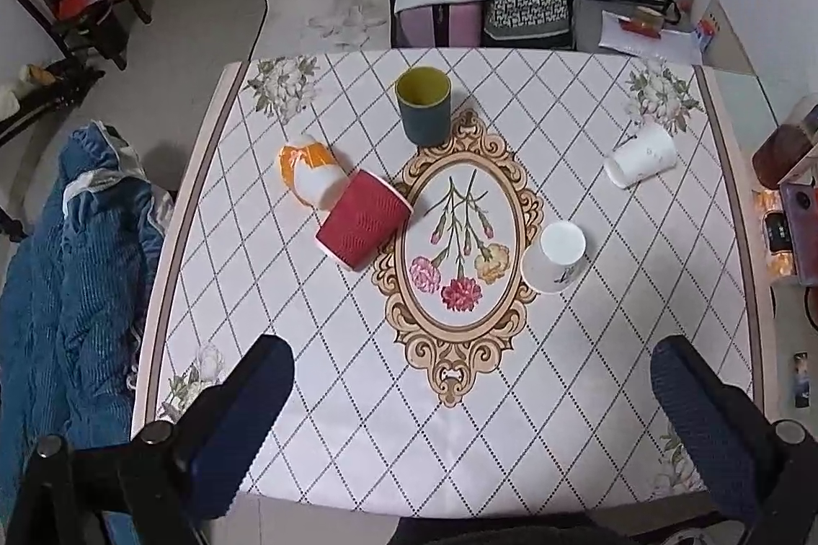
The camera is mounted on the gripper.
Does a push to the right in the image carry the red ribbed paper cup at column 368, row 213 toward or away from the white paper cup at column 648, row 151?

toward

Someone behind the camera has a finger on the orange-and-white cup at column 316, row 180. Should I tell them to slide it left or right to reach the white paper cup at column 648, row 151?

right

